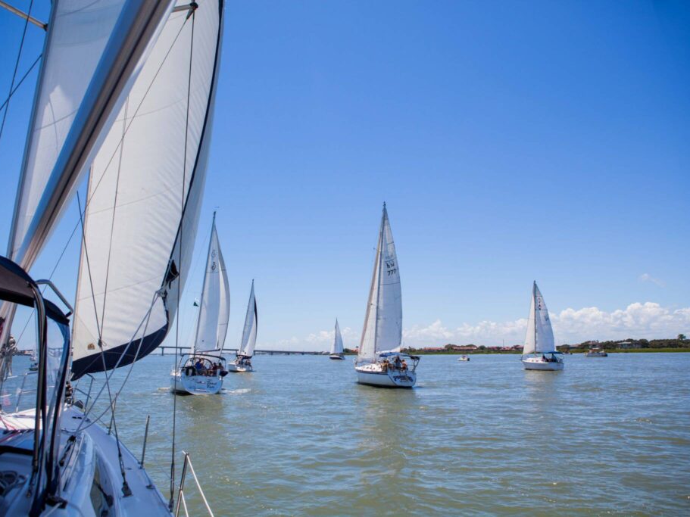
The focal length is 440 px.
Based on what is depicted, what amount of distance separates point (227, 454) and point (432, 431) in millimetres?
7214

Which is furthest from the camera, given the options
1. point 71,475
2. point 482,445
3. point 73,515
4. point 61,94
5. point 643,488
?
point 482,445

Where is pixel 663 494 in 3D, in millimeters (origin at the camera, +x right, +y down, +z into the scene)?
(6787, 5036, 9496)

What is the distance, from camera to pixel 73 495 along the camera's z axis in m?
3.03

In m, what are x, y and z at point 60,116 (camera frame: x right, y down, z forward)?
(-2.69, -1.34, 4.15)

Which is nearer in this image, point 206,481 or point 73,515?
point 73,515

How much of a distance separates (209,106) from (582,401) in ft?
85.8

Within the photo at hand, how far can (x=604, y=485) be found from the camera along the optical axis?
10014 millimetres

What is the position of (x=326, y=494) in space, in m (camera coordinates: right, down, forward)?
(-0.39, 4.85, 9.05)

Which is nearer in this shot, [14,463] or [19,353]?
[14,463]

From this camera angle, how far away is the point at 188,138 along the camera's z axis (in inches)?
201

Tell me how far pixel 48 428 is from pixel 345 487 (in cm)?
809

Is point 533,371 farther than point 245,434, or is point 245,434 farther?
point 533,371

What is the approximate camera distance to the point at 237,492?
9126 millimetres

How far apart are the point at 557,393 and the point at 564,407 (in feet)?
23.0

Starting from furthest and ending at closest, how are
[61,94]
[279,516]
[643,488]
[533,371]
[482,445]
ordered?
[533,371]
[482,445]
[643,488]
[279,516]
[61,94]

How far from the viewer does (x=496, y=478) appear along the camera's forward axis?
1034 cm

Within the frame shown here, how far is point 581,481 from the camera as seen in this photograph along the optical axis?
33.7 feet

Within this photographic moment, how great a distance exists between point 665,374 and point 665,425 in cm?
3377

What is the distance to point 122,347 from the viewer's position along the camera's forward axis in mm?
5440

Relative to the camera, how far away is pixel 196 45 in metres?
4.94

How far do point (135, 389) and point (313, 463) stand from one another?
971 inches

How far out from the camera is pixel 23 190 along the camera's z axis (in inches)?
176
